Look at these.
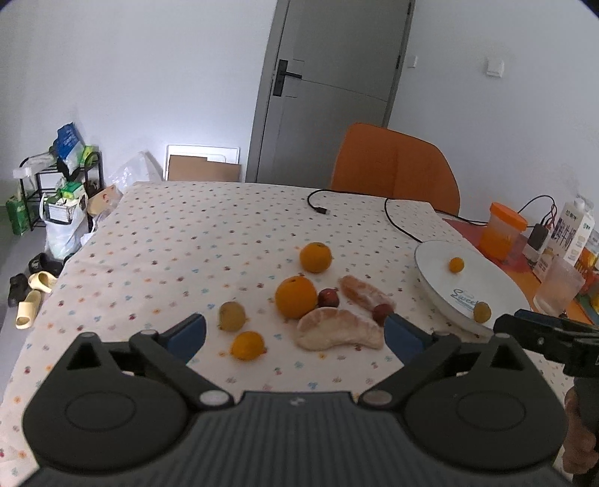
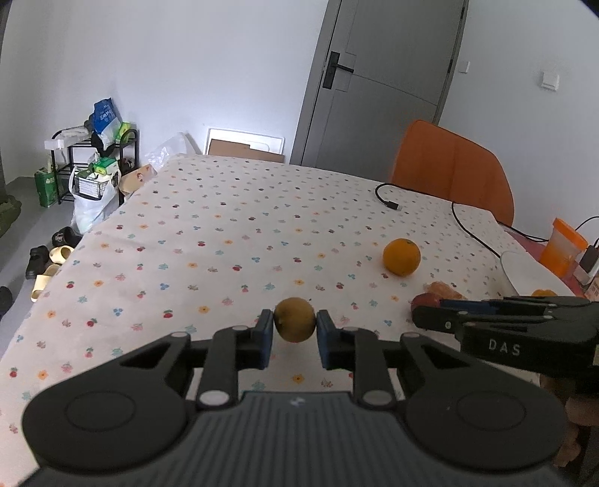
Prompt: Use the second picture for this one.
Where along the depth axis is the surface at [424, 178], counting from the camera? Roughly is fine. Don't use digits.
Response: six hundred eighty-four millimetres

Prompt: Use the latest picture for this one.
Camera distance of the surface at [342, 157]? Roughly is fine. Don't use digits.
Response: one thousand six hundred fifty-nine millimetres

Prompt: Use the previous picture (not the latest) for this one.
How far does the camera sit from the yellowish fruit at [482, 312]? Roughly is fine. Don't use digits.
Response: two hundred ninety-one millimetres

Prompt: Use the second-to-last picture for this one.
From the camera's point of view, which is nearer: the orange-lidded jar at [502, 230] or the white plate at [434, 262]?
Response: the white plate

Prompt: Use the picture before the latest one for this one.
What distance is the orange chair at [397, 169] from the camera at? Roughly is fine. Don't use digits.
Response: eight hundred forty millimetres

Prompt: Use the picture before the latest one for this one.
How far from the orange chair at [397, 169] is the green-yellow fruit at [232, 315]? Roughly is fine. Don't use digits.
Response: seven hundred eighty-four millimetres

